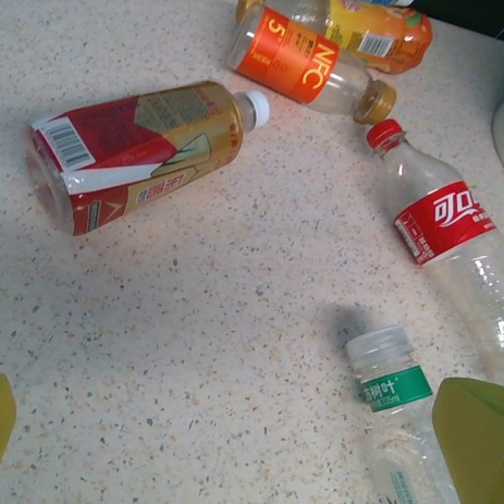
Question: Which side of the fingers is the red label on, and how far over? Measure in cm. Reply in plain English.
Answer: From here, 5.0 centimetres left.

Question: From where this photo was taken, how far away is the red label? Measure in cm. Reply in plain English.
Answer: 25.6 centimetres or so.

